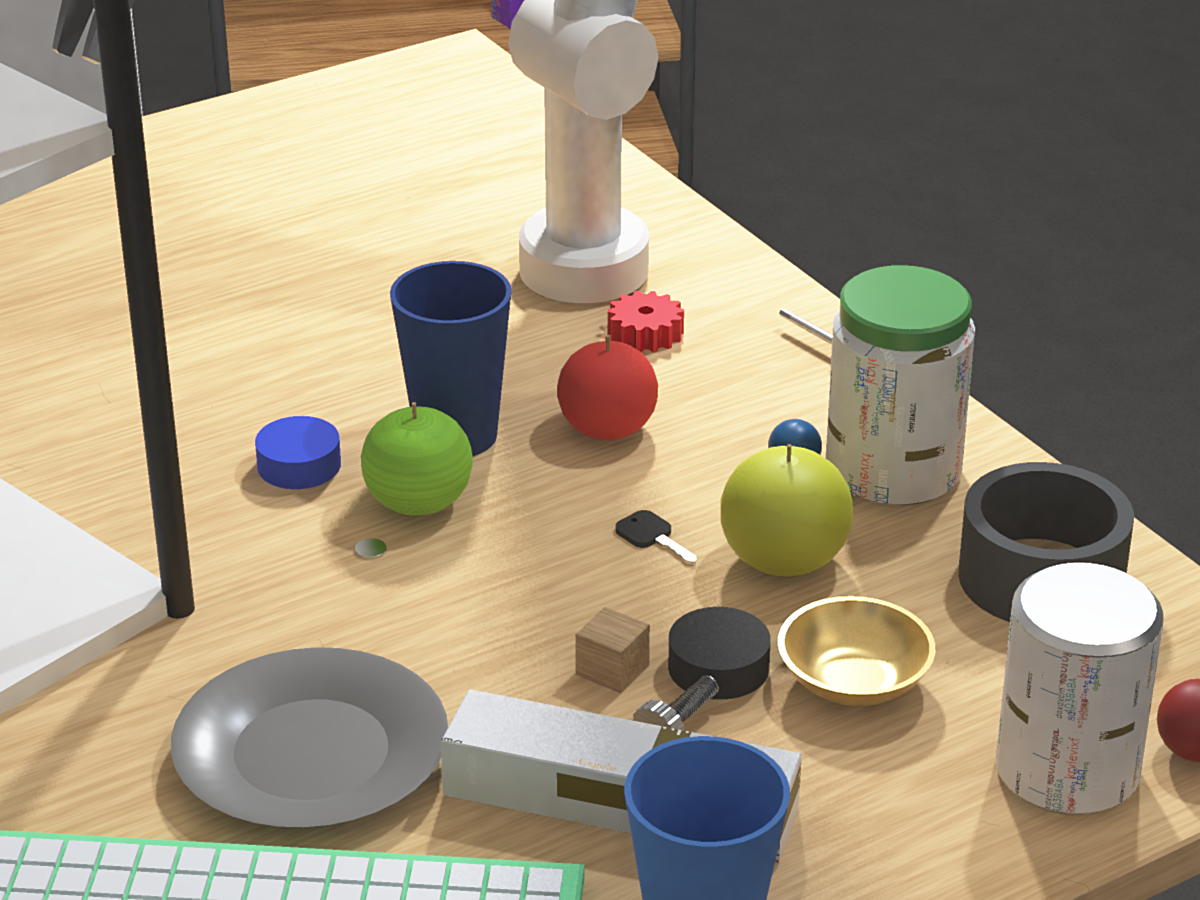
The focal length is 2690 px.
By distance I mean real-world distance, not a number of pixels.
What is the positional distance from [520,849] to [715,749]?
0.13 metres

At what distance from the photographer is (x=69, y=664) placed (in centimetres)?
145.3

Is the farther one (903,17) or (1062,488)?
(903,17)

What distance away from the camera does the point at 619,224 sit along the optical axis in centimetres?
177.6

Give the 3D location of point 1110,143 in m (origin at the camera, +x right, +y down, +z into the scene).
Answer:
(0.672, -0.403, 3.534)

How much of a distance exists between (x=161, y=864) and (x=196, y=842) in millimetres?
24

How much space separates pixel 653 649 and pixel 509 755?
0.15 metres

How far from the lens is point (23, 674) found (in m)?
1.43

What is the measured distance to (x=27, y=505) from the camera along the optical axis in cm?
156.2

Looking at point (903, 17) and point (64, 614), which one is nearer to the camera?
point (64, 614)

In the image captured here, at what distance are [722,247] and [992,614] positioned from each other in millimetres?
433

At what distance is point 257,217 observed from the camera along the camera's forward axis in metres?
1.87

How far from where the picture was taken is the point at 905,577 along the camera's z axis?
1.53 m

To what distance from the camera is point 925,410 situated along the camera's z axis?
1541mm

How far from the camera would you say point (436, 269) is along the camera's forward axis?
1.62 metres

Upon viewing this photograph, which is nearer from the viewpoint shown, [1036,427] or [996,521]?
[996,521]

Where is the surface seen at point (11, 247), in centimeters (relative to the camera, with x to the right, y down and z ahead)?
(-40.3, -13.9, 183.9)
